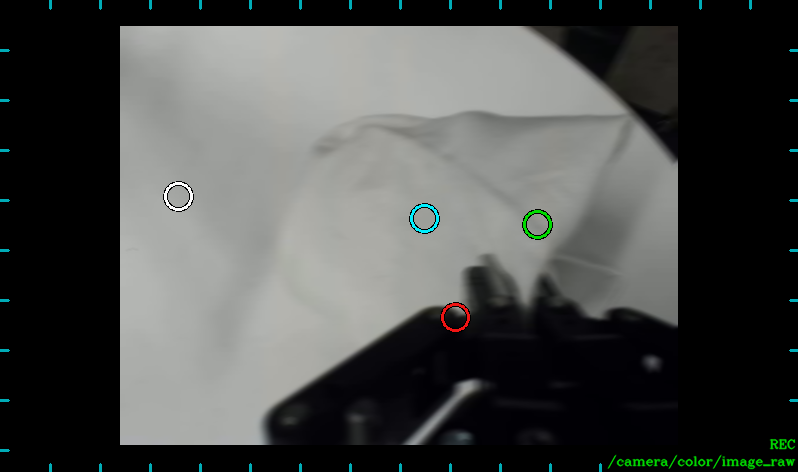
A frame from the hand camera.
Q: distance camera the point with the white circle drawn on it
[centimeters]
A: The point with the white circle drawn on it sits 41.1 cm from the camera.
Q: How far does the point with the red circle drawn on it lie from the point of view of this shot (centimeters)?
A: The depth of the point with the red circle drawn on it is 12.0 cm.
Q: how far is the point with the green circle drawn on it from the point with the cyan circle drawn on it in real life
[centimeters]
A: The real-world distance between the point with the cyan circle drawn on it and the point with the green circle drawn on it is approximately 5.1 cm.
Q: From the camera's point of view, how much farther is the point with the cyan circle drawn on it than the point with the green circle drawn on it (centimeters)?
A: Taking the point with the green circle drawn on it as the reference, the point with the cyan circle drawn on it is farther away by 2.6 cm.
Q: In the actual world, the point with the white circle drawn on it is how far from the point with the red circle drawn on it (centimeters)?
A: Measured in 3D, the distance from the point with the white circle drawn on it to the point with the red circle drawn on it is 37.1 cm.
